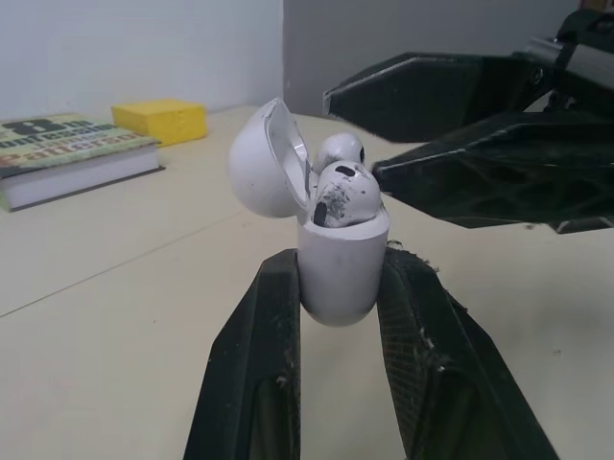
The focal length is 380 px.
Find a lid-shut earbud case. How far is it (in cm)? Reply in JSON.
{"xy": [270, 170], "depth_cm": 7.2}
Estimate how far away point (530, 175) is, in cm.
8.3
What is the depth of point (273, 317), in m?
0.07
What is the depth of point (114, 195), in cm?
39.9
